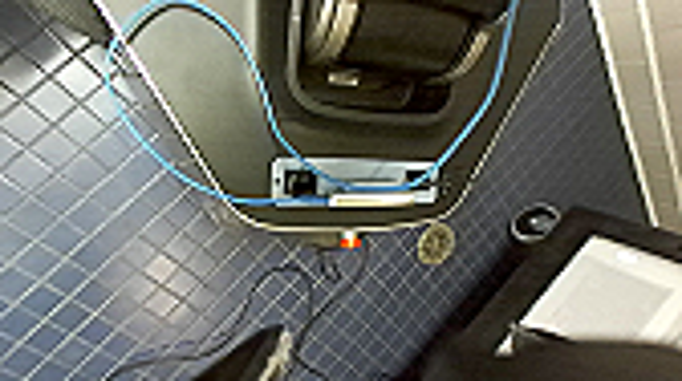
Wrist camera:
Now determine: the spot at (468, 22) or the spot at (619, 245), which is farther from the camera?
The spot at (619, 245).

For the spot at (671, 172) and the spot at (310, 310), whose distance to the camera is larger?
The spot at (671, 172).

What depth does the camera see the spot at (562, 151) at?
1086mm.

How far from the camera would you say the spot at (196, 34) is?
330mm.

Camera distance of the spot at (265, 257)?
760mm.

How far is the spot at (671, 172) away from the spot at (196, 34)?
1560mm.

